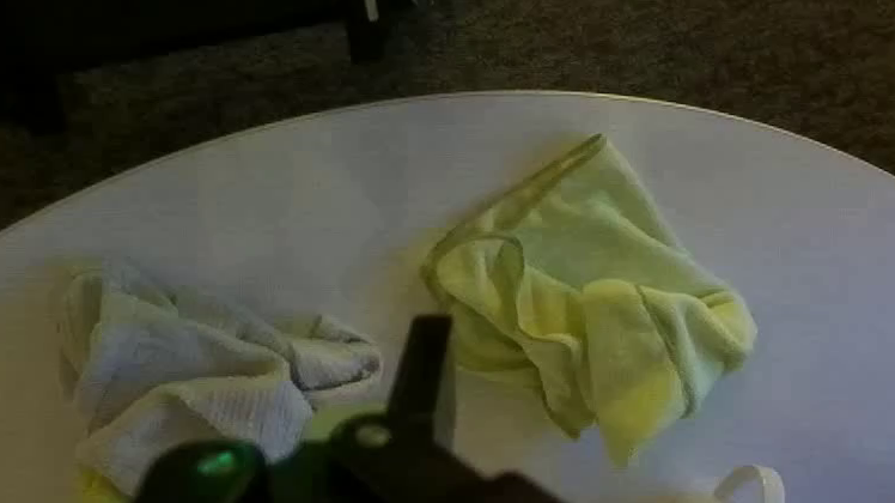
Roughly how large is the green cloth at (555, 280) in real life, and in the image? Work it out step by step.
True span ≈ 19.3 cm
Opposite edges: (489, 201), (673, 423)
Span in pixels = √((673 - 489)² + (423 - 201)²) = 288 px
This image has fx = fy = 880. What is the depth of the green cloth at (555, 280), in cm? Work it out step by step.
Distance = focal length · true span / span in pixels = 880 · 19.3 / 288 = 59.0 cm
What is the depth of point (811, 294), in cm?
67.0
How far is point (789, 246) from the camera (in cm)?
66.1
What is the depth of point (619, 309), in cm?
57.5
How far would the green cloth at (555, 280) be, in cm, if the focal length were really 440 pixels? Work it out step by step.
Distance = focal length · true span / span in pixels = 440 · 19.3 / 288 = 29.5 cm
